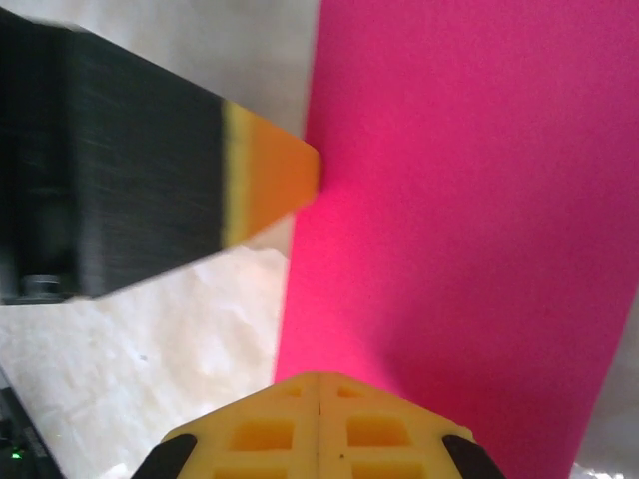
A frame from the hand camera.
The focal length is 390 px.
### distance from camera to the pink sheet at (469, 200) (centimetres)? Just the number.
9.5

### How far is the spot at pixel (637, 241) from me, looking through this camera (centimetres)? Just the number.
7.6

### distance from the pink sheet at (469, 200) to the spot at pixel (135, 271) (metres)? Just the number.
0.078

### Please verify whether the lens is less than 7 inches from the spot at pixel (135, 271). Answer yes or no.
yes

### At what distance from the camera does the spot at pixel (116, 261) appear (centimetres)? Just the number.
8.0

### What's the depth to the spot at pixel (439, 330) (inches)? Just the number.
4.1

